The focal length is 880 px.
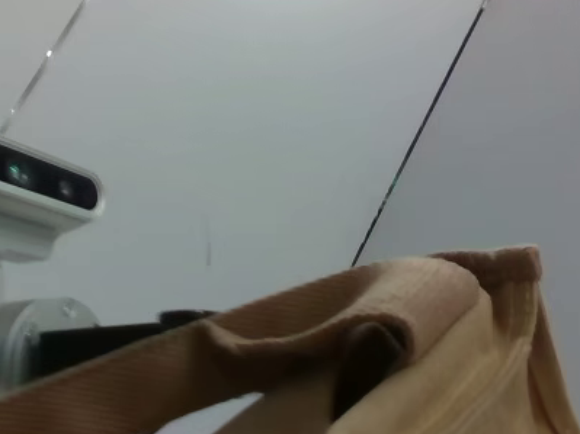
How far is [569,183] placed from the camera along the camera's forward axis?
0.818 meters

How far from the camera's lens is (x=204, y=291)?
921mm

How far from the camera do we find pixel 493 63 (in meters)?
0.999

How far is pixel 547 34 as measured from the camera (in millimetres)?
958

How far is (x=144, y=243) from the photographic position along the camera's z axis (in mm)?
888

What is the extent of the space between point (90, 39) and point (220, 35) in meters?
0.139

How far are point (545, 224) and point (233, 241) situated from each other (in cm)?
31.7

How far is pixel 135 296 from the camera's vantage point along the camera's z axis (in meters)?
0.883

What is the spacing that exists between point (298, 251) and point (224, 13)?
10.56 inches

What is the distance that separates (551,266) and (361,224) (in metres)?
0.276

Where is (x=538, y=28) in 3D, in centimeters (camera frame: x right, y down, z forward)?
(26.5, -20.2, 97.4)

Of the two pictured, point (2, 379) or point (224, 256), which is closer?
point (2, 379)

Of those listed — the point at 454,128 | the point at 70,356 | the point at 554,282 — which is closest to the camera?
the point at 70,356

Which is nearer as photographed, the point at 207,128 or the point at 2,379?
the point at 2,379

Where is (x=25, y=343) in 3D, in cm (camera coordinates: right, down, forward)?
(-8.8, 4.2, 28.9)

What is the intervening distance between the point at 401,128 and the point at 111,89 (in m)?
0.349

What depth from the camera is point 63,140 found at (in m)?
0.846

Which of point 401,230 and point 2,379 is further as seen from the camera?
point 401,230

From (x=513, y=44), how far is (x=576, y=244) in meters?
0.303

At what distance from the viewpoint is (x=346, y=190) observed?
3.288 feet

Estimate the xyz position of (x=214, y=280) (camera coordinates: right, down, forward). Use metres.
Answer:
(-0.080, 0.068, 0.927)

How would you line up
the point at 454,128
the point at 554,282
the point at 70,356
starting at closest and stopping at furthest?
the point at 70,356 < the point at 554,282 < the point at 454,128

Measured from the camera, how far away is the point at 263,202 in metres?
0.954
